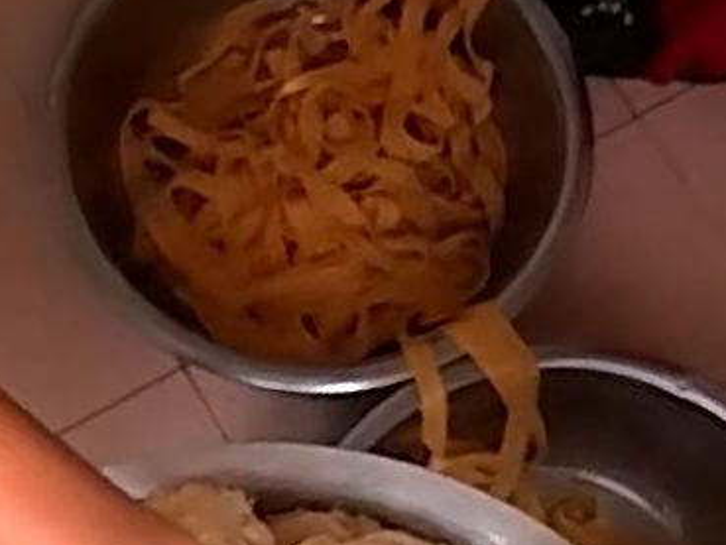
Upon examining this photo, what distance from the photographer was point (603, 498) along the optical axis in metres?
1.443

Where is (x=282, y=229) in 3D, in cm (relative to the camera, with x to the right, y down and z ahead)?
(-8.8, -4.5, 153.1)

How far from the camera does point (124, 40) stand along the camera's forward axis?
159.3cm

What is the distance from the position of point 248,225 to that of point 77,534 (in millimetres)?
1105

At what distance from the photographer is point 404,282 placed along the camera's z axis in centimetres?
153.7

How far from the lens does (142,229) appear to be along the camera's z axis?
1515mm

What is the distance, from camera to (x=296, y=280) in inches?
58.99

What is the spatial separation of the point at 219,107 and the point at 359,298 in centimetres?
27.0

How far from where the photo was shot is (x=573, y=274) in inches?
62.04

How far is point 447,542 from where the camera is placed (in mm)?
657

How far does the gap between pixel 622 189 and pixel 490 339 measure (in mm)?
359

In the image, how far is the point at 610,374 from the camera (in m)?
1.397

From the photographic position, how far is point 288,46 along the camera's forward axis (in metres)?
1.608

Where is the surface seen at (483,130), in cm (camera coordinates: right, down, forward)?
(12.4, -14.9, 158.2)

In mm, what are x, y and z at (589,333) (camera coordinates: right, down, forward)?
(233, 67, 1547)
